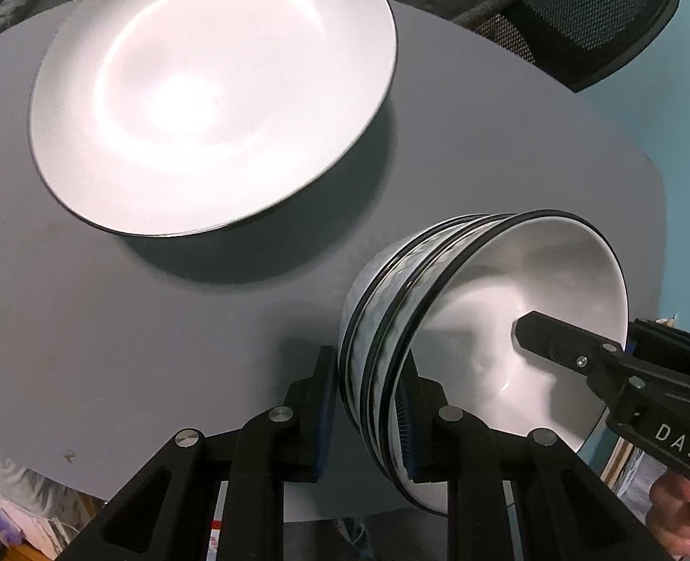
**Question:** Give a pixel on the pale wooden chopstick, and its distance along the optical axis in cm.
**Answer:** I can't answer that: there isn't a pale wooden chopstick in the photo.

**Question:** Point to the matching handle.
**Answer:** I can't answer that: there isn't a matching handle in the photo.

